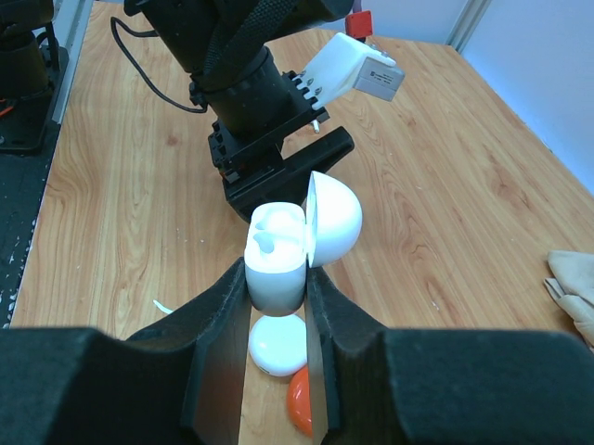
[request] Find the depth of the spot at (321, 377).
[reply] approx. 7.8cm
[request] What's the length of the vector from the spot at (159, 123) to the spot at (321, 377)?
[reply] approx. 41.3cm
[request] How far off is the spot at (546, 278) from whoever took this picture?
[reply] approx. 40.2cm
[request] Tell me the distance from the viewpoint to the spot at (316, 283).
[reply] approx. 11.4cm
